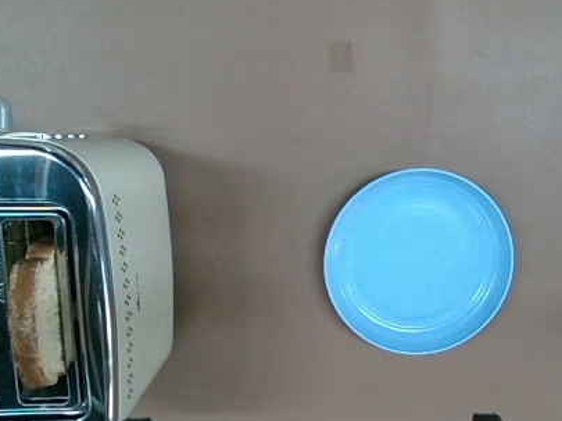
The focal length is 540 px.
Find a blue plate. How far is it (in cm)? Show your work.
Location: (418, 254)
Edge pixels: (324, 261), (512, 261)
Size in pixels = 512 − 324 = 188 px
True size ≈ 20.0 cm
Distance from the camera = focal length × true size ÷ size in pixels = 540 × 20.0 ÷ 188 = 57.4 cm
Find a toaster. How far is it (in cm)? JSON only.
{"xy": [7, 189], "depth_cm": 36.6}
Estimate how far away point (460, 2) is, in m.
0.539
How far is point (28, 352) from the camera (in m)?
0.349
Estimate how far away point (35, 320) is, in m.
0.351
